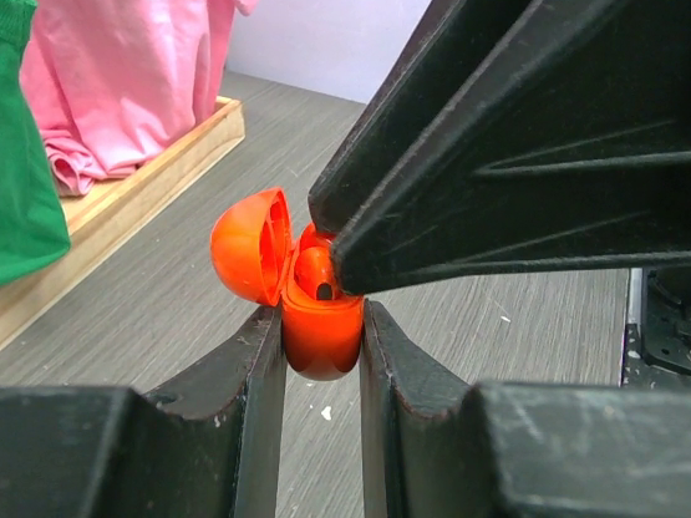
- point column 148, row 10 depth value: 0.474 m
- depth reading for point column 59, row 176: 0.500 m
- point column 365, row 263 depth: 0.101 m
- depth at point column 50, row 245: 0.351 m
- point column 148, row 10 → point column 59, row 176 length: 0.195 m
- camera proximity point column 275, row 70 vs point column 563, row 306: point column 563, row 306
